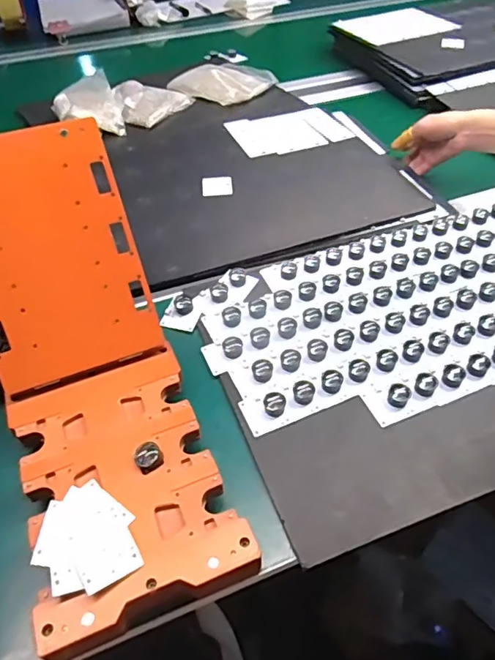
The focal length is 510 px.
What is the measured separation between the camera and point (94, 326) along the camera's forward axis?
1.655 ft

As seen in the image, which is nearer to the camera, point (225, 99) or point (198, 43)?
point (225, 99)

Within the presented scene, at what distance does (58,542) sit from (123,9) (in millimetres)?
1457

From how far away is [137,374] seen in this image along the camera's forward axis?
51.4 centimetres

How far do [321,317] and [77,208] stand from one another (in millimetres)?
290

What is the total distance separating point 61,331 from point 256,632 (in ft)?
2.140

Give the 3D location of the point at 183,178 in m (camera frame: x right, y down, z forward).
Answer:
(-0.101, -0.239, 0.796)

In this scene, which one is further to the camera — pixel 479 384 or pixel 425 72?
pixel 425 72

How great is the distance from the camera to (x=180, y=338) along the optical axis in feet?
1.921

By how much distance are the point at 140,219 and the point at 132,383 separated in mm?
302

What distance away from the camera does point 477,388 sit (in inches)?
20.77

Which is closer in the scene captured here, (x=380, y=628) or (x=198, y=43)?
(x=380, y=628)

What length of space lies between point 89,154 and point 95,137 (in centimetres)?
1.8

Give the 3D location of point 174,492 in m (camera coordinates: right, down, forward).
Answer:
(-0.062, 0.138, 0.430)

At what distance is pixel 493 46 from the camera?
3.373 ft

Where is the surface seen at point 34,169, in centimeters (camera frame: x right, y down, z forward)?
(-19.9, -15.0, 47.1)

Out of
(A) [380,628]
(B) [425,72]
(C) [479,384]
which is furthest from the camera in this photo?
(B) [425,72]

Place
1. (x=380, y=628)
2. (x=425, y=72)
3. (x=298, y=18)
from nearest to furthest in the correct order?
(x=380, y=628) → (x=425, y=72) → (x=298, y=18)

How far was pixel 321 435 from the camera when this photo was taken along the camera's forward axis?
499 mm

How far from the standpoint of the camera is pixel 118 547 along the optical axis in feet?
1.282

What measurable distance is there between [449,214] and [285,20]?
37.78 inches

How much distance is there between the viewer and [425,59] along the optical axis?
1.010 meters

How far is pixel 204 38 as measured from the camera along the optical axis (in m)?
1.416
